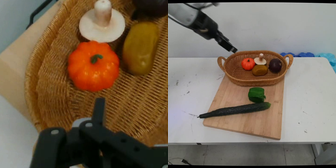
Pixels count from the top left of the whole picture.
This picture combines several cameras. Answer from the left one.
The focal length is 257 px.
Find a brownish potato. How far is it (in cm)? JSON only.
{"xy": [140, 48], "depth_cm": 40.9}
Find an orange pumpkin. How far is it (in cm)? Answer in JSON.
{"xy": [93, 67], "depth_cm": 39.3}
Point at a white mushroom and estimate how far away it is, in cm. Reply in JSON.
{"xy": [101, 21], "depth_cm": 42.2}
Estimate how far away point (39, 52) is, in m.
0.396
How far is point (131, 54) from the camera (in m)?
0.408
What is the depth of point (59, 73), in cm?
43.9
